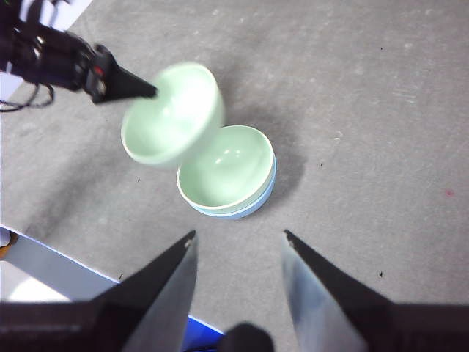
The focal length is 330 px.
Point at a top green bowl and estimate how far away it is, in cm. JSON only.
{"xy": [168, 127], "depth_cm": 47.0}
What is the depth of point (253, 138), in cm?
47.4
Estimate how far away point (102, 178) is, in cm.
58.2
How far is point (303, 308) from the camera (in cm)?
10.2
